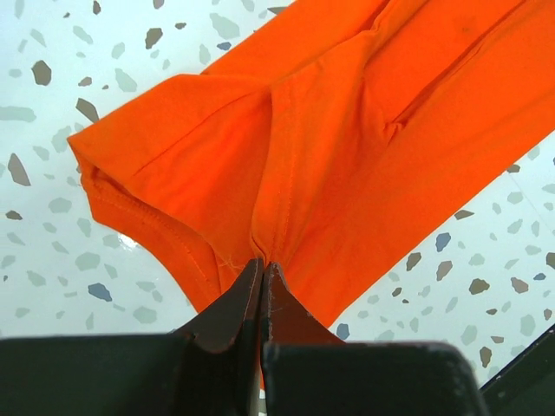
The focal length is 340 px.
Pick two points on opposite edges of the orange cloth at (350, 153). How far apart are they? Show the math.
True span ~ 22.2 cm
Edges: (271, 21), (409, 250)
Apparent span = sqrt((409 - 271)**2 + (250 - 21)**2) = 267 px
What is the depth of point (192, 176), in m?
0.26
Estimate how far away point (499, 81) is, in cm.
29.1
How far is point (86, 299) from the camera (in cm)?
28.1
